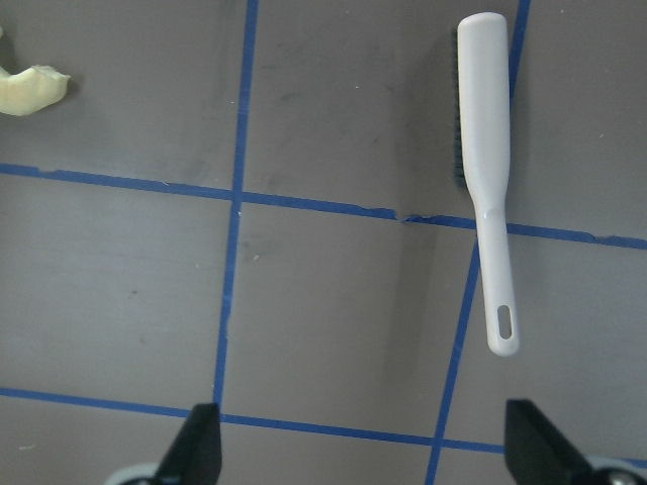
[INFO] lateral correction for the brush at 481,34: Right.
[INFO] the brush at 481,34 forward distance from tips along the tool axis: 230 millimetres.
